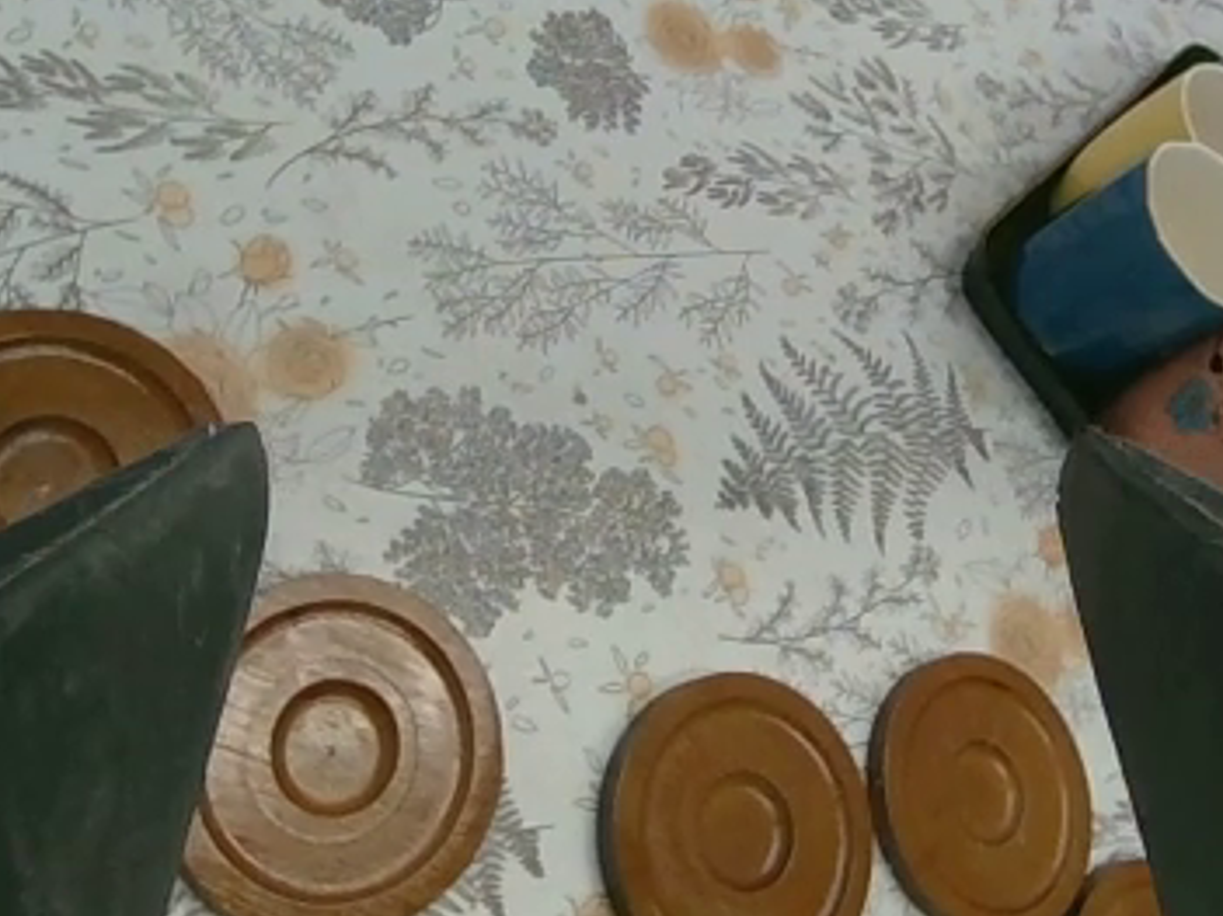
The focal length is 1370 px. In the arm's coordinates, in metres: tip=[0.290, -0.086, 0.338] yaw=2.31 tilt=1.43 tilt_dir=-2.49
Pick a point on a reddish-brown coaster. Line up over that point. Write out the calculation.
Reddish-brown coaster: at (350, 788)
Going straight down, the gripper lands at: (80, 833)
Error right in the picture ≈ 0.075 m
Error up in the picture ≈ 0.020 m
Picture right, in the arm's axes = (cos(yaw), sin(yaw)) = (cos(2.31), sin(2.31)) = (-0.674, 0.739)
Picture up, in the arm's axes = (-sin(yaw), cos(yaw)) = (-0.739, -0.674)
Move = error right · picture right + error up · picture up = 0.075 · (-0.674, 0.739) + 0.020 · (-0.739, -0.674) = (-0.065, 0.042) m
Goal = tip + move = (0.290, -0.086) + (-0.065, 0.042) = (0.225, -0.044) m
Length of the move = √((-0.065)² + 0.042²) = 0.077 m
Lined up already (within 0.02 m)? 0.077 ≥ 0.02, so no
